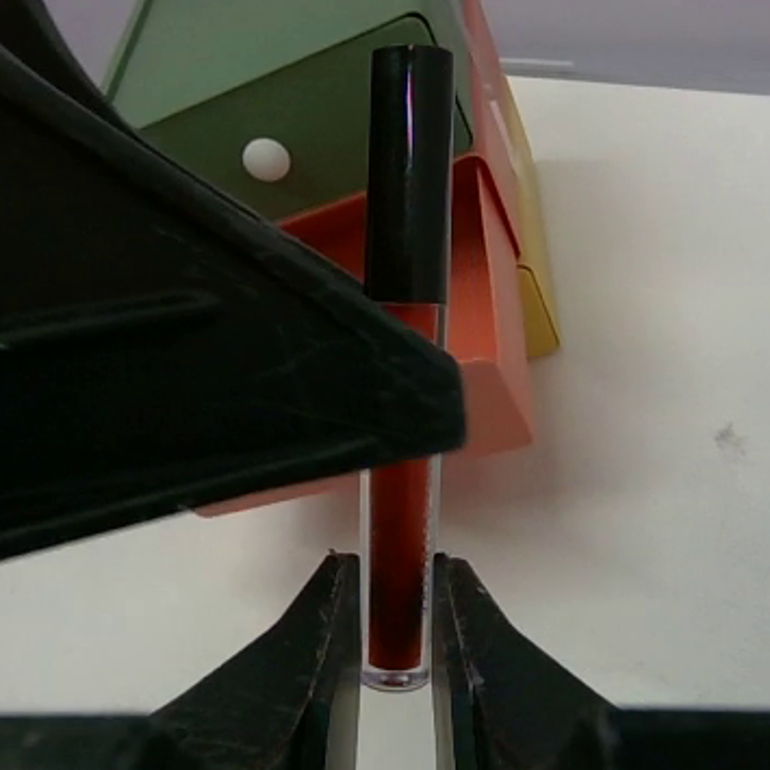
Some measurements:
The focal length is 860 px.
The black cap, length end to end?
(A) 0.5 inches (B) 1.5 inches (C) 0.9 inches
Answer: (B)
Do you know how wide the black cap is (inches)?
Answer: 0.5 inches
